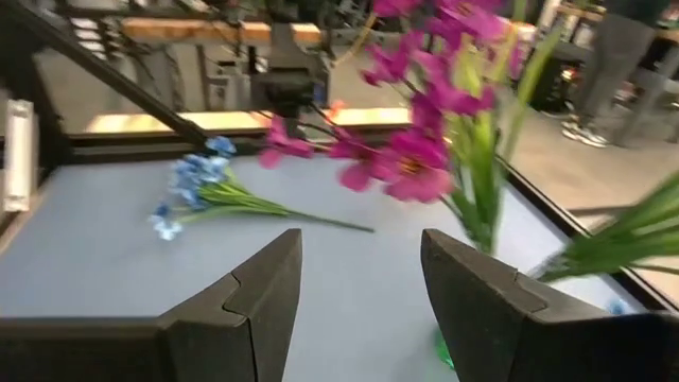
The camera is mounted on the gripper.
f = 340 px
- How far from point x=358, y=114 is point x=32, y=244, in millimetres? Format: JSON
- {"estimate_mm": 578}
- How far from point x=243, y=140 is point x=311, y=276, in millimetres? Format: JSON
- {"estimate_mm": 310}
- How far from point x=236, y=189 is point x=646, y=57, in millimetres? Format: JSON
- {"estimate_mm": 3362}
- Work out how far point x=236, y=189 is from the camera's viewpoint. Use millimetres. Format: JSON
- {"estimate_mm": 483}
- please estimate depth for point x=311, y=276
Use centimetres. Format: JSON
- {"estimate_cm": 39.5}
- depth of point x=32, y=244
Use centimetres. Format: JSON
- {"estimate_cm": 40.1}
